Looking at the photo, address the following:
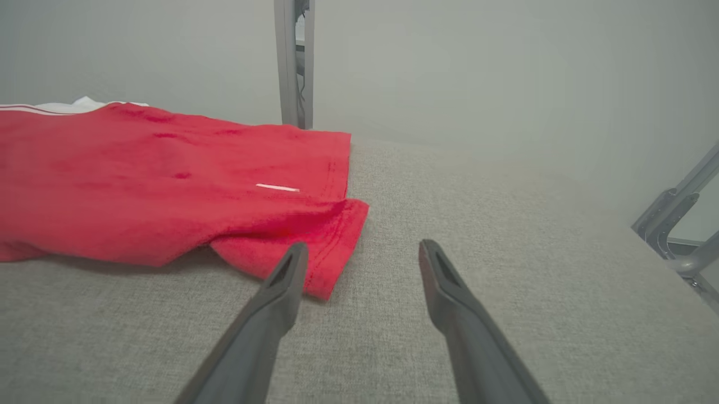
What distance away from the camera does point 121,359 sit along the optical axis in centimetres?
11.6

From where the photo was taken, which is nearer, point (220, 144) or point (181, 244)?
point (181, 244)

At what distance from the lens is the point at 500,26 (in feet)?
1.623

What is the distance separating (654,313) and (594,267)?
0.149ft

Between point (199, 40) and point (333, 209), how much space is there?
1.844 feet

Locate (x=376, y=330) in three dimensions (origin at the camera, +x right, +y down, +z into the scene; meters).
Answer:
(0.009, 0.055, 0.143)

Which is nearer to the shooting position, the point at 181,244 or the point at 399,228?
the point at 181,244

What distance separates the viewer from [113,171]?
195 millimetres

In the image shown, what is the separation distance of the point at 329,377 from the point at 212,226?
99 mm

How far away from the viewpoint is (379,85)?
56.7 cm

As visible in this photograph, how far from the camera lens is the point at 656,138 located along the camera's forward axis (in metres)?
0.595

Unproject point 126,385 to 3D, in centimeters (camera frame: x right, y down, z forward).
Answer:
(-9.6, 6.7, 11.0)

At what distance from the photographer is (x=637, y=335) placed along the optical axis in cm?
16.5

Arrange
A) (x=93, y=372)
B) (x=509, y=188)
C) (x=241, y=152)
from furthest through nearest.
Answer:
1. (x=509, y=188)
2. (x=241, y=152)
3. (x=93, y=372)

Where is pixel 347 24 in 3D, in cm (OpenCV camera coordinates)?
(-2.1, -36.9, 50.7)

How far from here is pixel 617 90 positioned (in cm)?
54.3

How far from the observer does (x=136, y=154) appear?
0.222 metres

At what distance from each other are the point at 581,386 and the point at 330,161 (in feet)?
0.773

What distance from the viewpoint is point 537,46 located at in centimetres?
50.9

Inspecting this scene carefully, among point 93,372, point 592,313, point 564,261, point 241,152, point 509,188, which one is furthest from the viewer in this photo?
point 509,188

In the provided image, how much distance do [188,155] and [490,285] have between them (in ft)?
0.819

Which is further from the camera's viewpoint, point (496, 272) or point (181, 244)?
point (496, 272)

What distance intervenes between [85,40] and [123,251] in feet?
2.249
